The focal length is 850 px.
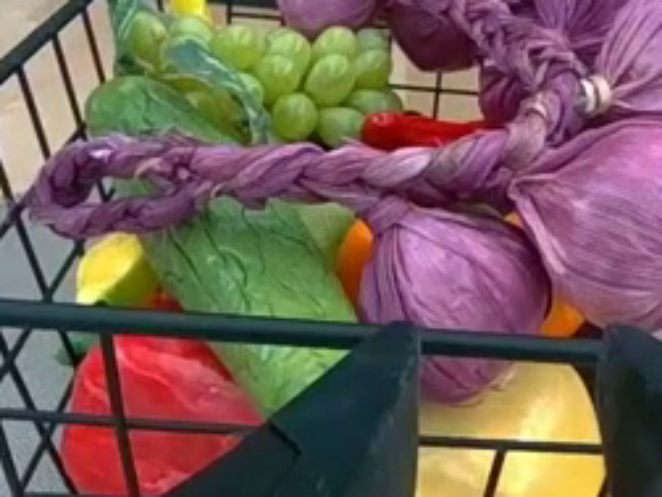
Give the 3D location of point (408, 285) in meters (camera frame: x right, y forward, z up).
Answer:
(0.018, 0.194, -0.008)

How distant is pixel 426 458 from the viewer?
0.706 ft

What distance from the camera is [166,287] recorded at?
0.237 meters

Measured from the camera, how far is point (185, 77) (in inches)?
10.74

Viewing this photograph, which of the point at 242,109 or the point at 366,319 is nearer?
the point at 366,319

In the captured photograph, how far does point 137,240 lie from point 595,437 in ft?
0.451

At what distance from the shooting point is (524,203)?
7.51 inches

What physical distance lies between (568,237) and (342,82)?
171 mm

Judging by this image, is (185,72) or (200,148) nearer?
(200,148)

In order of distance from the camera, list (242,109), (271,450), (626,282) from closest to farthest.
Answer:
(271,450) → (626,282) → (242,109)

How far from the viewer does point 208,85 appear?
0.890ft

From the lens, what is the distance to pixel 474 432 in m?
0.212

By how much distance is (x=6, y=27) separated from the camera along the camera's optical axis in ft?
2.070

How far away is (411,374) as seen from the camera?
0.292 ft

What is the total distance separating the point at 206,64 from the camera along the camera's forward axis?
274mm

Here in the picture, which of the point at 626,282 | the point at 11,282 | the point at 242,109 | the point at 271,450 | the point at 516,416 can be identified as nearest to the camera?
the point at 271,450

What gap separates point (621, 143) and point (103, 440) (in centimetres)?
16.0

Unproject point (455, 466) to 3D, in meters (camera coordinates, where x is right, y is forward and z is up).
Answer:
(0.032, 0.214, -0.055)

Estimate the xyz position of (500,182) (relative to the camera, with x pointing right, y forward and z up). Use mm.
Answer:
(41, 199, 16)

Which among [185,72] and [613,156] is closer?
[613,156]

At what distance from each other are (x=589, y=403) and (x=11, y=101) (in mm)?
400

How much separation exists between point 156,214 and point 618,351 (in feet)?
0.494

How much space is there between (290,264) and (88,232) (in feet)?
0.178
